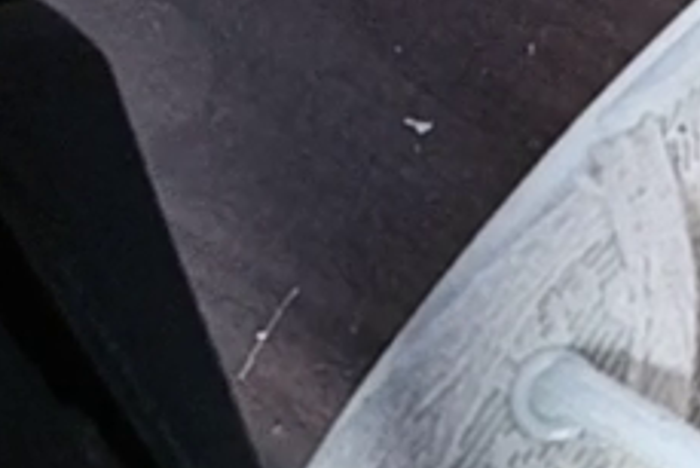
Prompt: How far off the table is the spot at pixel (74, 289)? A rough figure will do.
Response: 9 cm

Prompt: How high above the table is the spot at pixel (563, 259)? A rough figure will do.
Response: 5 cm

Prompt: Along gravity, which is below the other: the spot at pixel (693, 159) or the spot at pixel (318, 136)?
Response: the spot at pixel (318, 136)

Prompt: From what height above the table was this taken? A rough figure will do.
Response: 14 cm

